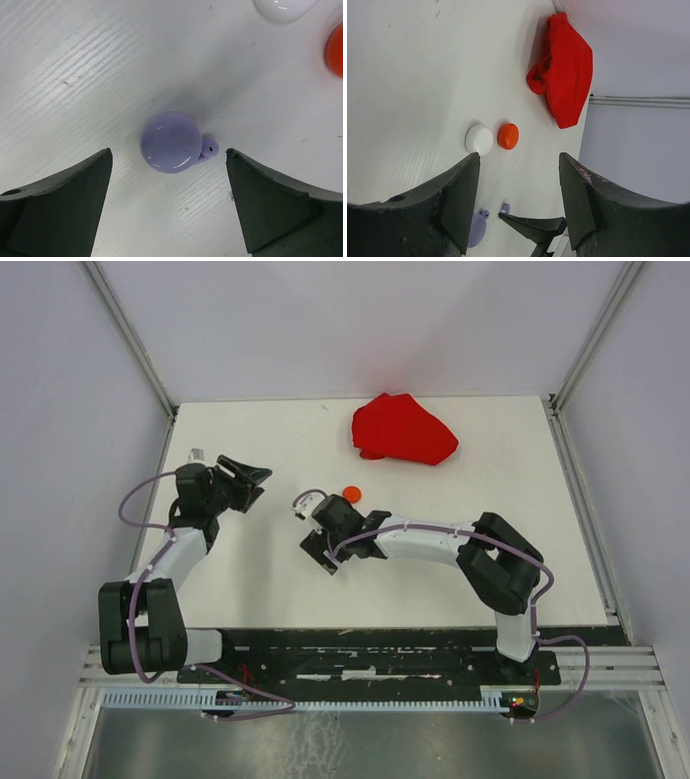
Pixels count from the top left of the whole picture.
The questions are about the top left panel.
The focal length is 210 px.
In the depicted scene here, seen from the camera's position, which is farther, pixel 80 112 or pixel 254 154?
pixel 254 154

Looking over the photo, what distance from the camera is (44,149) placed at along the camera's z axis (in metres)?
0.167

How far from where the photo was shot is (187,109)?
0.170 m

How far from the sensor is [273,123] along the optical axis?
0.597 feet

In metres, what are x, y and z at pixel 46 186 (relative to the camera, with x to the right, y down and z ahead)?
(-0.049, 0.022, 0.081)

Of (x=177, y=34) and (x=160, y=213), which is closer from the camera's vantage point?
(x=177, y=34)

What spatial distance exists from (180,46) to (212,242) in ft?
0.616

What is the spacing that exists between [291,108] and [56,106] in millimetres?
194

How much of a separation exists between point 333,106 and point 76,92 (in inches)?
8.59

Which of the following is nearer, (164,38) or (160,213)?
(164,38)

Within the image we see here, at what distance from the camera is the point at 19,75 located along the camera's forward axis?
151 millimetres

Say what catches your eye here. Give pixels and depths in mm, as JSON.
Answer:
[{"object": "lilac earbud", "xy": [210, 147], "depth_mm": 170}, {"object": "round lilac charging case", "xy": [171, 142], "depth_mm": 156}]

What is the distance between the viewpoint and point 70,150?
169 mm

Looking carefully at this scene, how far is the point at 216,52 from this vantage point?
0.529 ft

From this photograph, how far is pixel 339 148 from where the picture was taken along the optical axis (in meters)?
0.196

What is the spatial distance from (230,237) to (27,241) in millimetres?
194

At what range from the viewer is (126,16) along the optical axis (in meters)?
0.148

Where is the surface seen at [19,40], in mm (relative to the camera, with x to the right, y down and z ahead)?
(-107, -62, 145)
